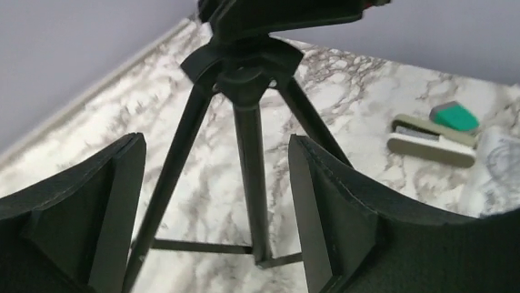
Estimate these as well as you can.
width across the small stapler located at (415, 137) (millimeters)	50
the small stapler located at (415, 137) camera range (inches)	18
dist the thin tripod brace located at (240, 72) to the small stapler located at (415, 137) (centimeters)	37
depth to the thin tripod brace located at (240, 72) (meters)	0.19
